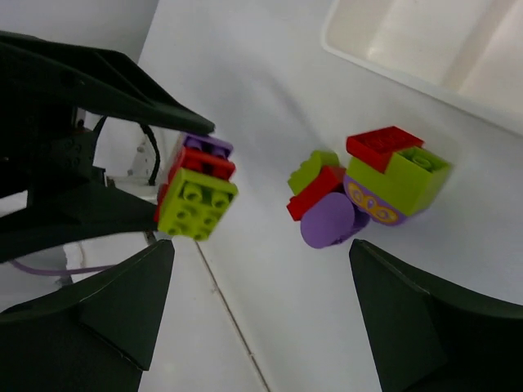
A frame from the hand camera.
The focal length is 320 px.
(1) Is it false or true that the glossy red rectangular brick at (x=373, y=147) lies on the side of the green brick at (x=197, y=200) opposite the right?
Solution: False.
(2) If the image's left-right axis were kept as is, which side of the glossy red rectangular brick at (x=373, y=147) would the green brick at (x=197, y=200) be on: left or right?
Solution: Left.
